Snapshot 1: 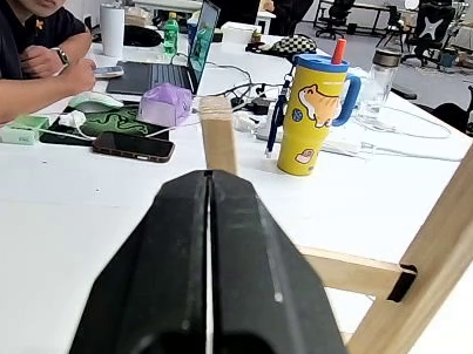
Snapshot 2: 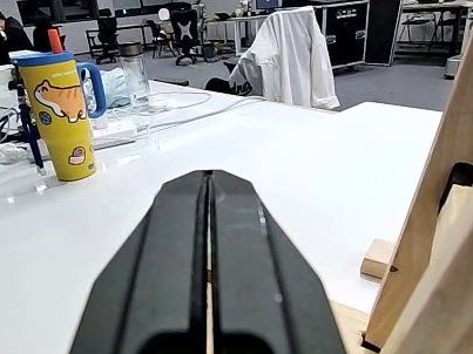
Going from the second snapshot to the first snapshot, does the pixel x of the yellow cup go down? No
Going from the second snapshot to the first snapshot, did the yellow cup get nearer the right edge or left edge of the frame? Right edge
